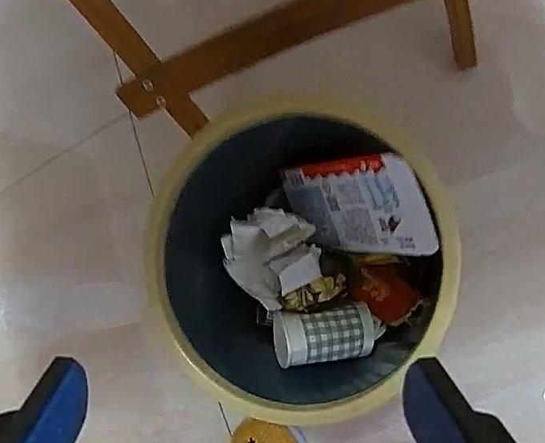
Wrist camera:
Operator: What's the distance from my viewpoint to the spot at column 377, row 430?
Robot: 53.8 cm.
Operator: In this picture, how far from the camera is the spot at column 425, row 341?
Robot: 30.7 cm.
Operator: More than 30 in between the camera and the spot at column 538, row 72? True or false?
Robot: False.
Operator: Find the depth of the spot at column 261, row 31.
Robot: 43.6 cm.
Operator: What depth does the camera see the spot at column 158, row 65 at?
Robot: 46.9 cm.
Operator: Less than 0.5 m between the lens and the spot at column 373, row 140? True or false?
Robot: True.
